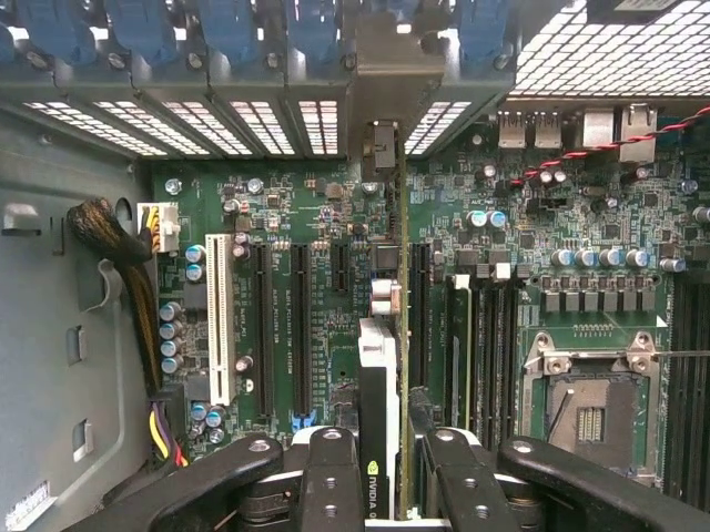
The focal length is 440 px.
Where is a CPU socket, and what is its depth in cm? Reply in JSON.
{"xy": [588, 416], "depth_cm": 23.5}
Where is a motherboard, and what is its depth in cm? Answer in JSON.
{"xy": [322, 211], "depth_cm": 22.5}
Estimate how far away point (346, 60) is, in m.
0.114
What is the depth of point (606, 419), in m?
0.235
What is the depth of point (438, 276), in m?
0.228
